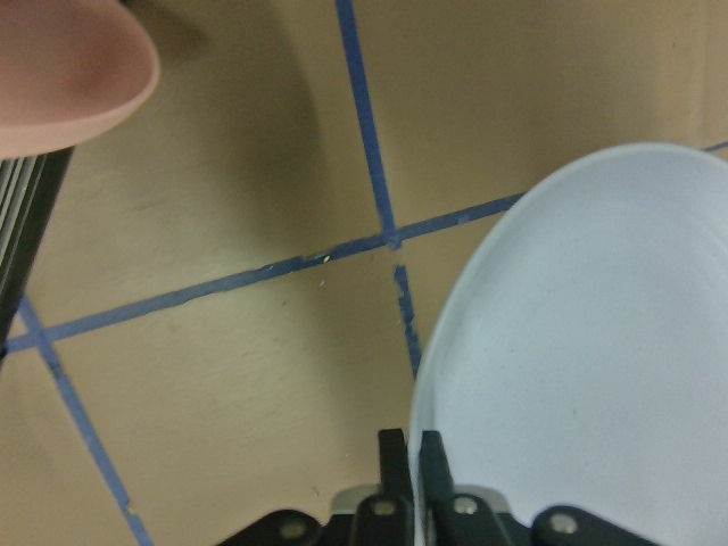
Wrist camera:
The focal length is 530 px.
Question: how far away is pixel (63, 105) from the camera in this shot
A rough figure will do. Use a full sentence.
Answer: The scene depth at pixel (63, 105) is 18 centimetres.

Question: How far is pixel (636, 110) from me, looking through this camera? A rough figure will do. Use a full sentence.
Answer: From where the picture was taken, pixel (636, 110) is about 37 centimetres away.

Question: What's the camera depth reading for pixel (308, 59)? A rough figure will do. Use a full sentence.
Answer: The image puts pixel (308, 59) at a depth of 32 centimetres.

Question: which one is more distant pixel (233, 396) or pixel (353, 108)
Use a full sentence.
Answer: Depth comparison of pixel (233, 396) and pixel (353, 108): the farther is pixel (233, 396).

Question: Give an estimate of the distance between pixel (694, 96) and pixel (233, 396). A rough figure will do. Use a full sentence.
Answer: The segment joining pixel (694, 96) and pixel (233, 396) has a length of 40 centimetres.

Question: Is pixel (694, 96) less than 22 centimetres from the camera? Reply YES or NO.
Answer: NO

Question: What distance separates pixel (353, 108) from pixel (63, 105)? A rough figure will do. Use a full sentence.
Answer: The real-world distance between pixel (353, 108) and pixel (63, 105) is approximately 19 centimetres.

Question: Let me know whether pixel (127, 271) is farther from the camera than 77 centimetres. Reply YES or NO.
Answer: NO

